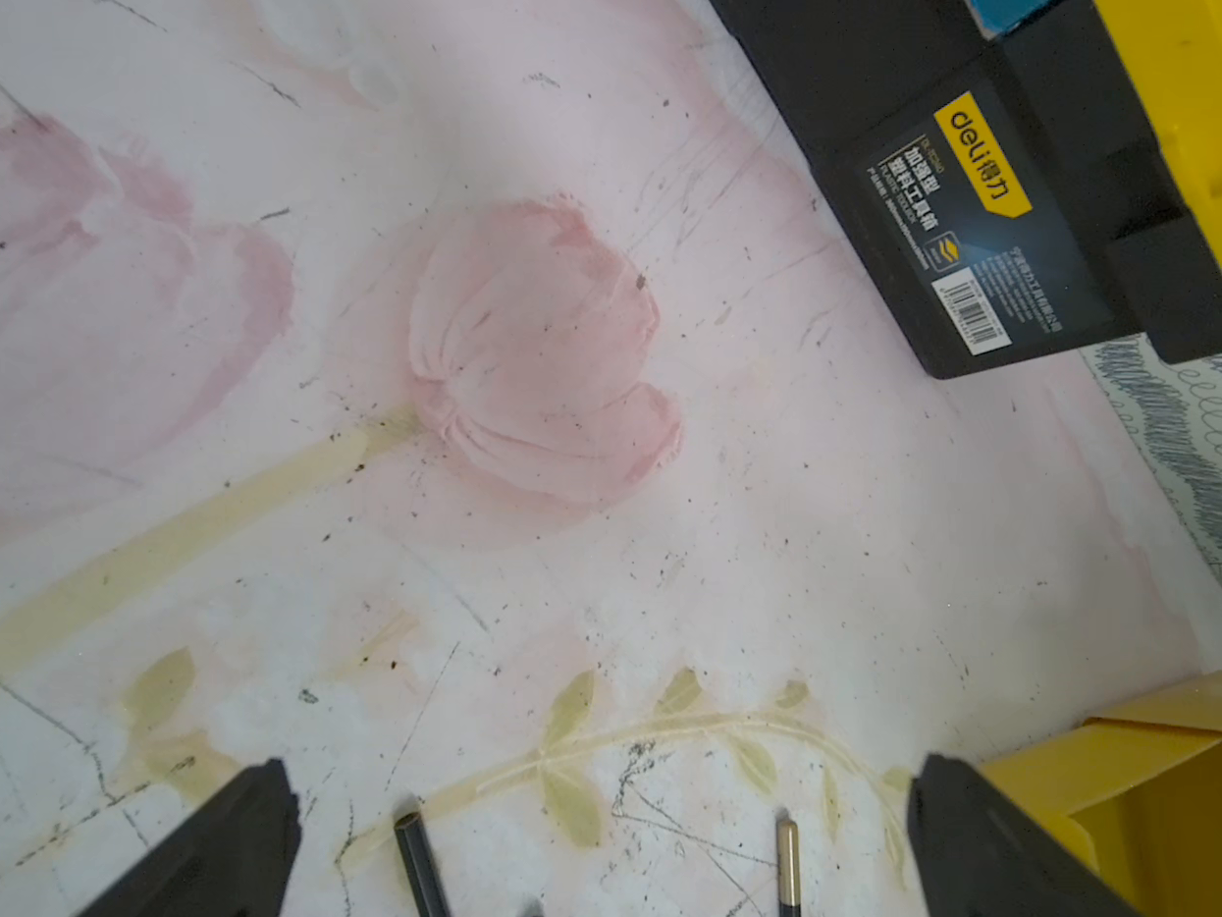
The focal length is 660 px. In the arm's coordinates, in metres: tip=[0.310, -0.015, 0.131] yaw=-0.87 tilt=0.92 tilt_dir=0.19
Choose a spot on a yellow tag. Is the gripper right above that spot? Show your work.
Yellow tag: at (967, 131)
Where the gripper would land: (389, 730)
Error right in the picture ≈ 0.197 m
Error up in the picture ≈ 0.213 m
Picture right, in the arm's axes = (cos(yaw), sin(yaw)) = (cos(-0.87), sin(-0.87)) = (0.645, -0.764)
Picture up, in the arm's axes = (-sin(yaw), cos(yaw)) = (0.764, 0.645)
Move = error right × picture right + error up × picture up = 0.197 × (0.645, -0.764) + 0.213 × (0.764, 0.645) = (0.290, -0.013) m
Target = tip + move = (0.310, -0.015) + (0.290, -0.013) = (0.600, -0.028) m
Length of the move = √(0.290² + (-0.013)²) = 0.290 m
Lined up (within 0.02 m)? 0.290 ≥ 0.02, so no
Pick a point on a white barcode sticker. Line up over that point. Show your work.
White barcode sticker: at (961, 294)
Where the gripper would land: (389, 730)
Error right in the picture ≈ 0.243 m
Error up in the picture ≈ 0.172 m
Picture right, in the arm's axes = (cos(yaw), sin(yaw)) = (cos(-0.87), sin(-0.87)) = (0.645, -0.764)
Picture up, in the arm's axes = (-sin(yaw), cos(yaw)) = (0.764, 0.645)
Move = error right × picture right + error up × picture up = 0.243 × (0.645, -0.764) + 0.172 × (0.764, 0.645) = (0.288, -0.075) m
Target = tip + move = (0.310, -0.015) + (0.288, -0.075) = (0.598, -0.090) m
Length of the move = √(0.288² + (-0.075)²) = 0.298 m
Lined up before the move (within 0.02 m)? 0.298 ≥ 0.02, so no
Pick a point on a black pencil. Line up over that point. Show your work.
Black pencil: at (411, 834)
Where the gripper would land: (389, 730)
Error right in the picture ≈ 0.007 m
Error up in the picture ≈ -0.026 m
Picture right, in the arm's axes = (cos(yaw), sin(yaw)) = (cos(-0.87), sin(-0.87)) = (0.645, -0.764)
Picture up, in the arm's axes = (-sin(yaw), cos(yaw)) = (0.764, 0.645)
Move = error right × picture right + error up × picture up = 0.007 × (0.645, -0.764) + (-0.026) × (0.764, 0.645) = (-0.015, -0.022) m
Target = tip + move = (0.310, -0.015) + (-0.015, -0.022) = (0.295, -0.037) m
Length of the move = √((-0.015)² + (-0.022)²) = 0.027 m
Lined up before the move (within 0.02 m)? 0.027 ≥ 0.02, so no
